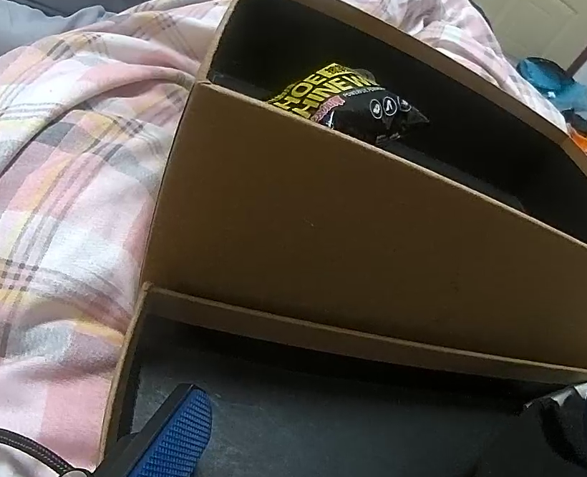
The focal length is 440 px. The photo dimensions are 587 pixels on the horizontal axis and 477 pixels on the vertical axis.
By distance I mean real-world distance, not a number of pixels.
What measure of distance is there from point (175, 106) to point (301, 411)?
162 mm

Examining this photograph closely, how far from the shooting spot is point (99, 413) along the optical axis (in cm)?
12.5

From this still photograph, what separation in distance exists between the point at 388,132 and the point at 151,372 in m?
0.190

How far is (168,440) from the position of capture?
94 mm

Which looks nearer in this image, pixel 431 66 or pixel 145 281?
pixel 145 281

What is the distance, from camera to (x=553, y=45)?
83.14 inches

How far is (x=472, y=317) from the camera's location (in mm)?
152

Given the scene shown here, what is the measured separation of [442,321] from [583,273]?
5.7cm

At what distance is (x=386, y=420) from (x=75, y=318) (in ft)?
0.403

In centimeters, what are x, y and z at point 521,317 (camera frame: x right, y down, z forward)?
(8.8, 3.1, 15.4)

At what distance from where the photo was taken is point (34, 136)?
15.1cm

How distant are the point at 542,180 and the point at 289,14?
271 millimetres

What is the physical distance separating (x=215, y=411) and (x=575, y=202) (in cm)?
33.0

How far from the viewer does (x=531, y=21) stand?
2.011m

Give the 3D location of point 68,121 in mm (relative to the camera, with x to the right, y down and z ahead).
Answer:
(-95, -47, 161)

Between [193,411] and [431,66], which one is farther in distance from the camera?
[431,66]

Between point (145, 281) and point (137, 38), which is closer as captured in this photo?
point (145, 281)

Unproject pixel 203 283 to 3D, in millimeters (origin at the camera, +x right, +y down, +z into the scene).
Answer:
(-28, 14, 135)

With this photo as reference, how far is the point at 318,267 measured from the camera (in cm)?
13.2

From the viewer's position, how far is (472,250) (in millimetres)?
127

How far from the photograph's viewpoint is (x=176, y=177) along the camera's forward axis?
4.24 inches

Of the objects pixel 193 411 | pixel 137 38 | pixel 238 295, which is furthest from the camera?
pixel 137 38

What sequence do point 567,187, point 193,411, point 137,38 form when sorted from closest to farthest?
point 193,411
point 137,38
point 567,187
